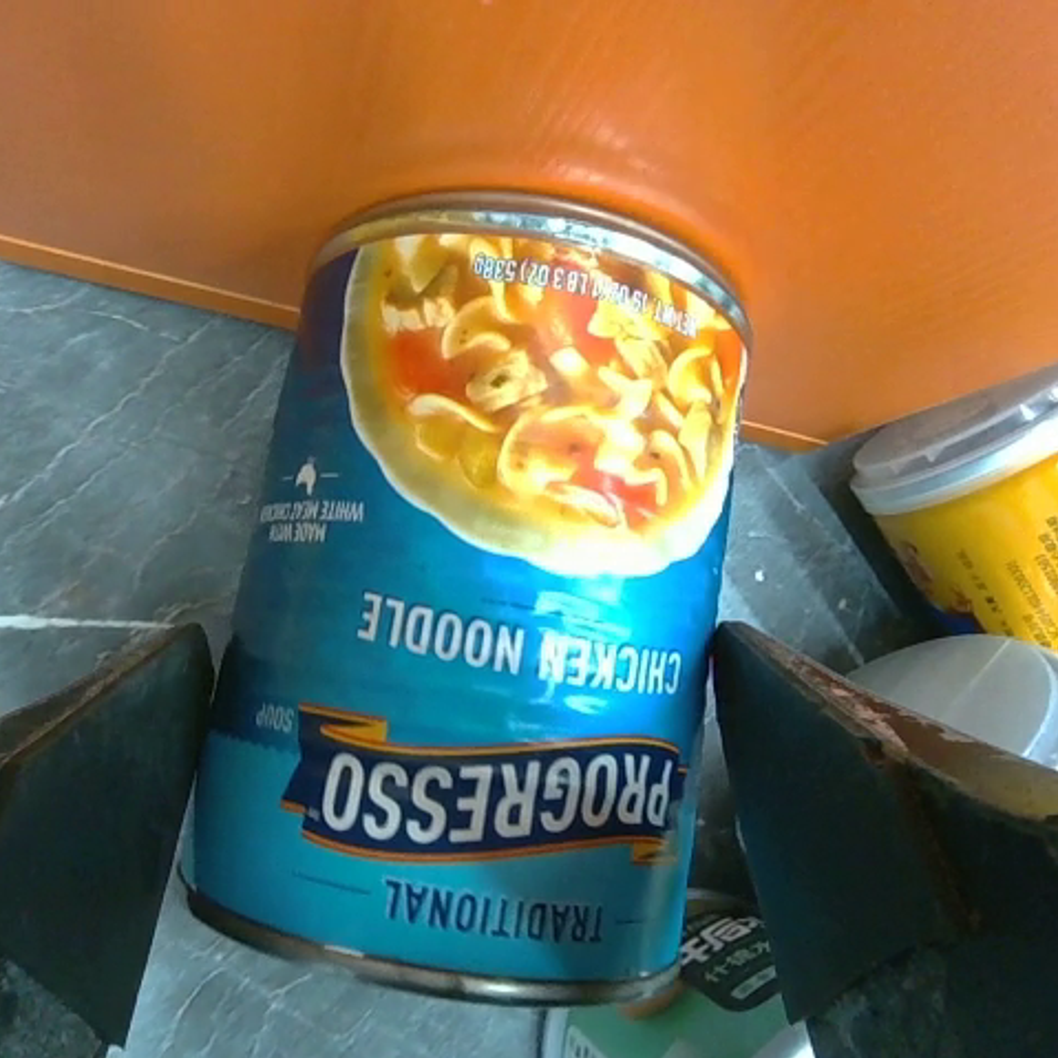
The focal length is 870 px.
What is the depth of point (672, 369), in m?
0.128
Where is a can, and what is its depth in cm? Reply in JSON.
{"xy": [445, 783], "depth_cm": 10.9}
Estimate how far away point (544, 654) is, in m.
0.114
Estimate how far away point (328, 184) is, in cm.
13.8
